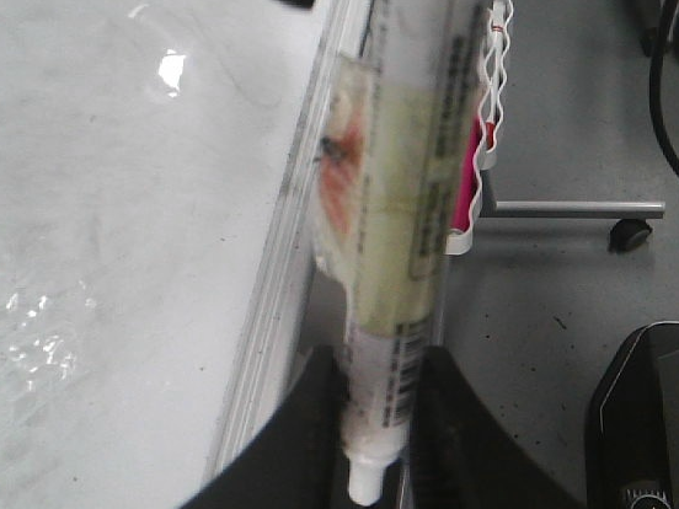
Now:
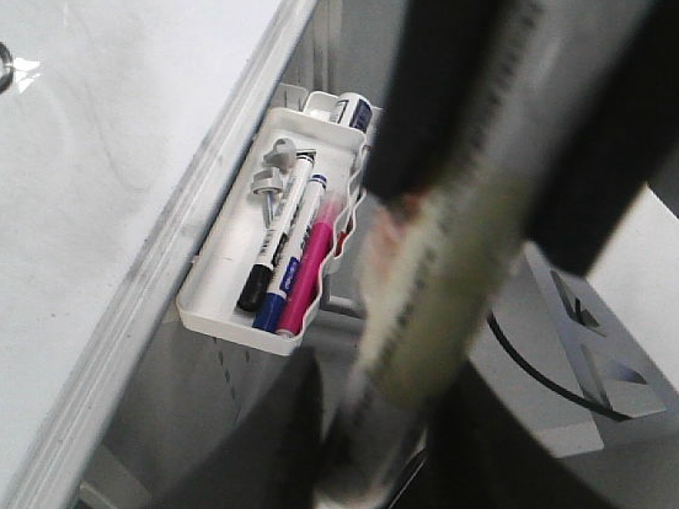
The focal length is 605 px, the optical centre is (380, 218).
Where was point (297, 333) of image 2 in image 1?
[465, 230]
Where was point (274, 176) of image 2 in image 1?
hidden
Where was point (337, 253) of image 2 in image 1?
[489, 146]
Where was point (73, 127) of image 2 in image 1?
[192, 58]
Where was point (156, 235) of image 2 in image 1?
[298, 147]
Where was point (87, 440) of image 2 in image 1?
[284, 348]
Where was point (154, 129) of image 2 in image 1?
[268, 44]
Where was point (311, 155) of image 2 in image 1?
hidden
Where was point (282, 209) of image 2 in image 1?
hidden
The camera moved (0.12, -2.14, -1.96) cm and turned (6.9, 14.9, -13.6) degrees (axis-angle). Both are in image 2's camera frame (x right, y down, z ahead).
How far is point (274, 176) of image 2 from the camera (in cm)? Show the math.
Same point in image 1: hidden, so can't triangulate
Depth ≈ 46.7 cm
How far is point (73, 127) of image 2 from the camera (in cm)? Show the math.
Same point in image 1: (192, 58)
Lens distortion: small
Corrected for the turn = (192, 58) rotated by (-6.9, -14.9, 13.6) degrees = (51, 58)
Disparity in y = 58 - 127 = -69 px
Pixels from centre = 58 - 218 = -160 px
Depth = (focal length * move down - pixels from centre * move ahead) / disparity = (605 * (-2.14) - (-160) * (-1.96)) / (-69) = (-1294.7 - 313.6) / (-69) = -1608.3 / (-69) = 23.3 cm
